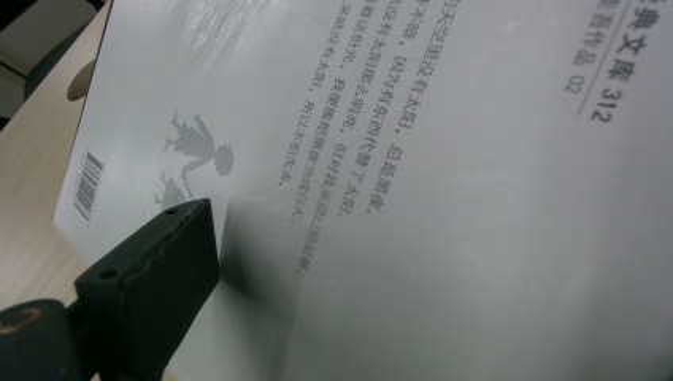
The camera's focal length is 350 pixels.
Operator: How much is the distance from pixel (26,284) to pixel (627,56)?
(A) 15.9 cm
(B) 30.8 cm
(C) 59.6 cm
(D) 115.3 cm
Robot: B
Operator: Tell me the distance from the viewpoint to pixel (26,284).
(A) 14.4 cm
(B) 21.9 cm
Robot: B
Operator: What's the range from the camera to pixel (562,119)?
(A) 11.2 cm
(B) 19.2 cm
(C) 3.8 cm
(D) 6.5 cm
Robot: D
